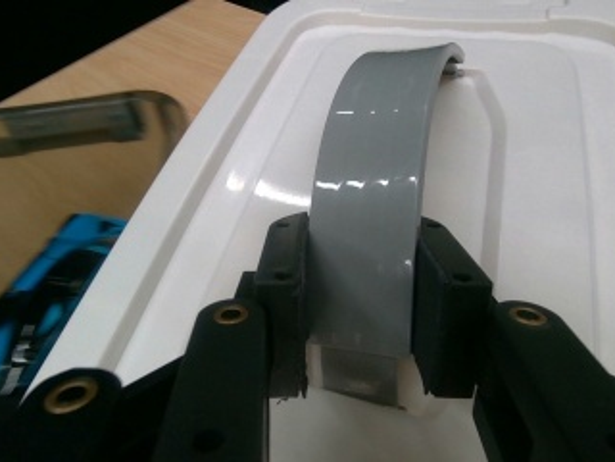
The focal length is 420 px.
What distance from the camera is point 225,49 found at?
1.677 ft

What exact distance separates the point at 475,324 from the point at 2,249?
15.34 inches

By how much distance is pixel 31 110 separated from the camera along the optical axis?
0.253 m

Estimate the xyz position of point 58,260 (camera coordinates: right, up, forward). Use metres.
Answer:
(-0.115, -0.014, 0.194)

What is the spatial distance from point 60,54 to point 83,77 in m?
0.359

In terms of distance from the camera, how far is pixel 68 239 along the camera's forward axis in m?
0.209

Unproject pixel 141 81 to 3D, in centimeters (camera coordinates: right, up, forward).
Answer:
(-19.0, 17.1, 47.9)

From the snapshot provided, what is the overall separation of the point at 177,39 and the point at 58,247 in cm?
42.1

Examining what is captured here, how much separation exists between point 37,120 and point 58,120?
0.042 feet

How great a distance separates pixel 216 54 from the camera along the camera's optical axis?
0.505 m

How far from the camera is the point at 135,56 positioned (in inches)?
20.34

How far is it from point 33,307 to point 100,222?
0.069 meters

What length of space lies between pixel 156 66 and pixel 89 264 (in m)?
0.379

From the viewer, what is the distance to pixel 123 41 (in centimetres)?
54.2

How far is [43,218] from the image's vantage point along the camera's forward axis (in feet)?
1.183

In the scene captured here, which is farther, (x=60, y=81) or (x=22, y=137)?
(x=60, y=81)

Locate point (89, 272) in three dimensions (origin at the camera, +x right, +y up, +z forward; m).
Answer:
(-0.099, -0.019, 0.190)

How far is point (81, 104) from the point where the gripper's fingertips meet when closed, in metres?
0.215

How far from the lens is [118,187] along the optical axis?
372mm

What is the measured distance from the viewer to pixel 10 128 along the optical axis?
25.5 centimetres

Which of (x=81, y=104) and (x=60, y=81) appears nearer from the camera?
(x=81, y=104)

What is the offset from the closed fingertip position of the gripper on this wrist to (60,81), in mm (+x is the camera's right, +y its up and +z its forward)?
(-303, 183, 383)
